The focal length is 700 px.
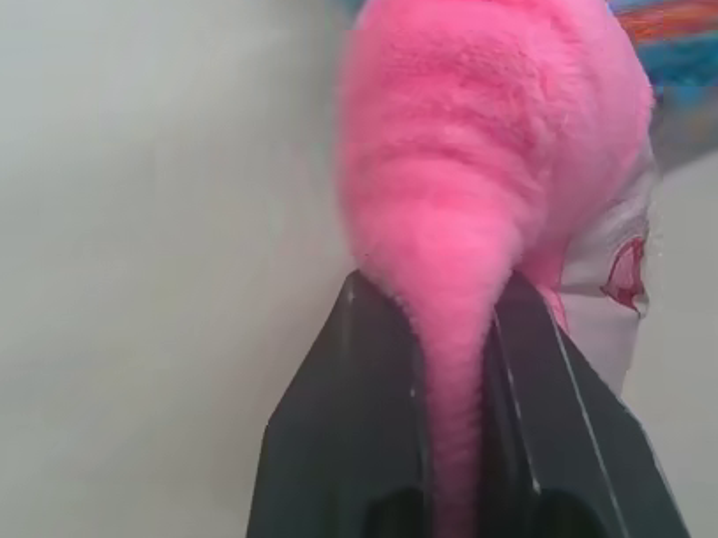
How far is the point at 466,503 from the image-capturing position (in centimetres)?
6.9

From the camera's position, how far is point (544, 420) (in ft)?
0.203

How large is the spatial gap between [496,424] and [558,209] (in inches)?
1.30

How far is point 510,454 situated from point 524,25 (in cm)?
4.8

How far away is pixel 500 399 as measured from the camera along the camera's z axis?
64 millimetres

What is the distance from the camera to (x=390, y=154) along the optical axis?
7.9 cm

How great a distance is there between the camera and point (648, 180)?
0.105 meters

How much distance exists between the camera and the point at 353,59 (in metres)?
0.089

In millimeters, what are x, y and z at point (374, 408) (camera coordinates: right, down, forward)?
(1, 12, 62)

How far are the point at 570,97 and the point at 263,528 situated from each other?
56mm

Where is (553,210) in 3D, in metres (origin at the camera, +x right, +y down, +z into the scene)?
(0.024, -0.007, 0.085)

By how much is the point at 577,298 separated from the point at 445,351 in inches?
1.65

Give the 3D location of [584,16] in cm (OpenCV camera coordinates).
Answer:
(2.7, -3.0, 8.1)

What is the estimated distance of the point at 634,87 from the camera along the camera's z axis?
0.088m

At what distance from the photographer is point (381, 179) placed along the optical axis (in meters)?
0.079

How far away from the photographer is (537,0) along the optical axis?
0.080 m
